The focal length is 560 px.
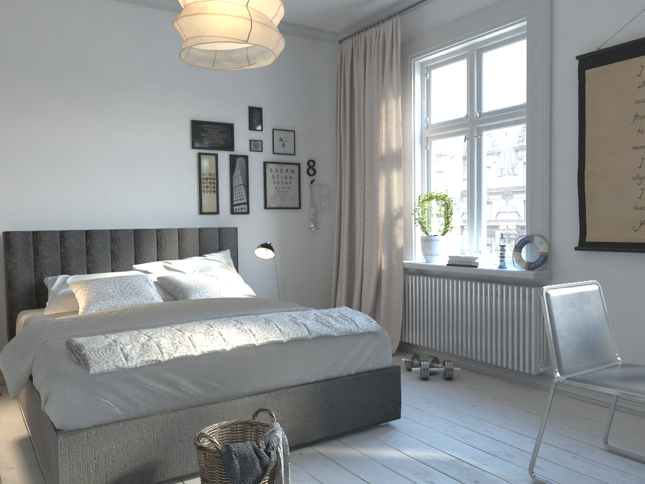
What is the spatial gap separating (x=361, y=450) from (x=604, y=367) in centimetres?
113

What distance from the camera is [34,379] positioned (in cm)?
245

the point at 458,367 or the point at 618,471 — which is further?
the point at 458,367

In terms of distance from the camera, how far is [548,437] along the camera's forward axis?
275cm

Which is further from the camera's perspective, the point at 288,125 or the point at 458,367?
the point at 288,125

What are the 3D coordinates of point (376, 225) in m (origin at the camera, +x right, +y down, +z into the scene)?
(0.44, -0.21, 4.48)

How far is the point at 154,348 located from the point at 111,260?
2.01 meters

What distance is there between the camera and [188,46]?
1632 millimetres

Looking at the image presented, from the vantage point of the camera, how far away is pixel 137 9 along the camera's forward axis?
14.0 feet

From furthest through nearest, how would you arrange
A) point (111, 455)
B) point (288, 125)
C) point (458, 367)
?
point (288, 125)
point (458, 367)
point (111, 455)

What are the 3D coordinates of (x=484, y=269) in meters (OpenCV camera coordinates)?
(1.08, 0.11, 3.72)

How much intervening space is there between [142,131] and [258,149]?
100cm

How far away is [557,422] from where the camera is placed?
2950 mm

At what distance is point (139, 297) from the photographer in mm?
3477

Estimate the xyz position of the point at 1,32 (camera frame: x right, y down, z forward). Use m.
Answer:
(-2.17, -1.49, 3.78)

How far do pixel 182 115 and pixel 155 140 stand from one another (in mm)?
306

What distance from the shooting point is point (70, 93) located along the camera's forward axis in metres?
4.02

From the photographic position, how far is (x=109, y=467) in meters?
2.14

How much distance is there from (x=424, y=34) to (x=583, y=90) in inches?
59.4

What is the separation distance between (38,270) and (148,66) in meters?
1.74

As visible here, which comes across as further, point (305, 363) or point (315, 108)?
point (315, 108)

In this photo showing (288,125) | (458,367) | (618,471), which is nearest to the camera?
(618,471)

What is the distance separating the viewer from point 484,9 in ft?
12.6
